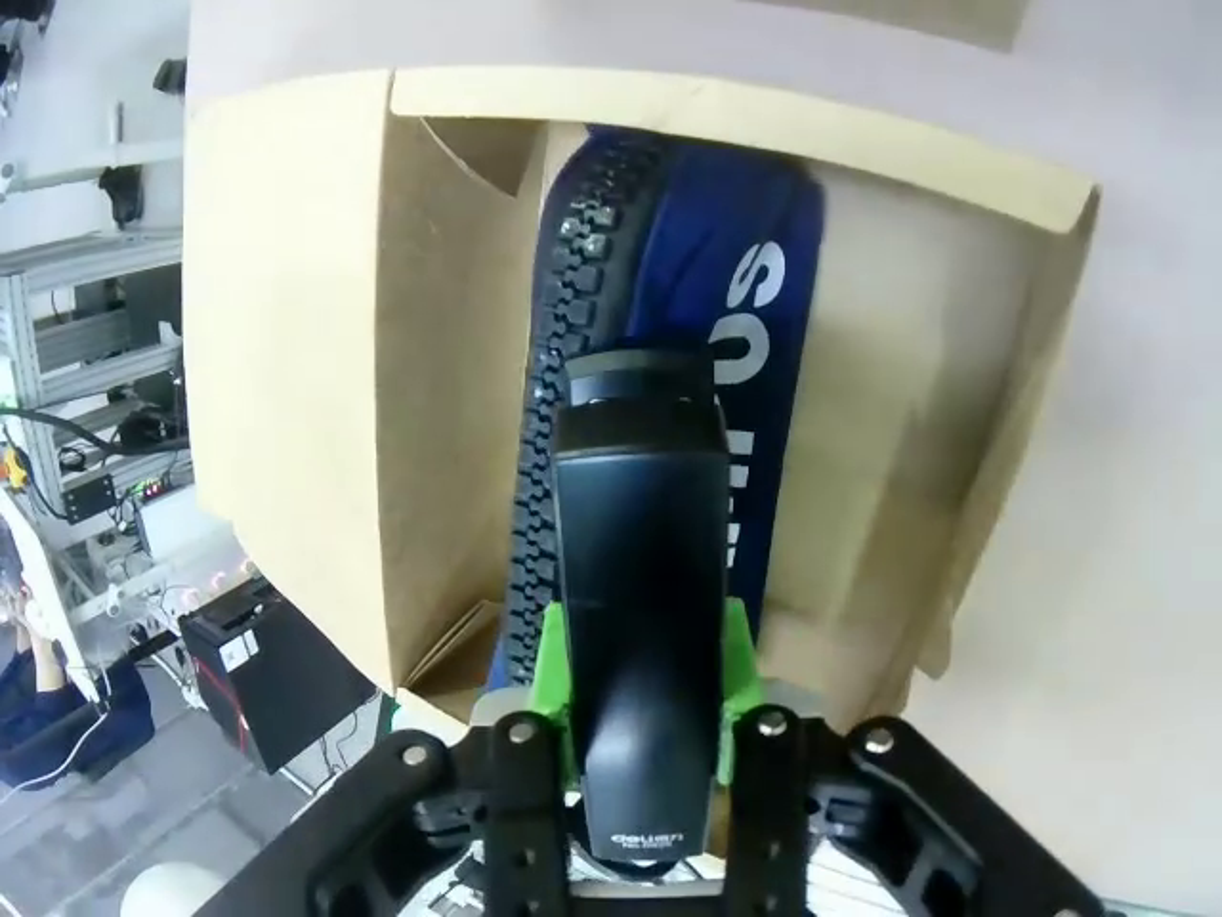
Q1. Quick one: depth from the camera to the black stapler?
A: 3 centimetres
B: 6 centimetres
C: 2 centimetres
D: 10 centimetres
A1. D: 10 centimetres

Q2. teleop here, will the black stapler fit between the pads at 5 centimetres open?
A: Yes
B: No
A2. A: Yes

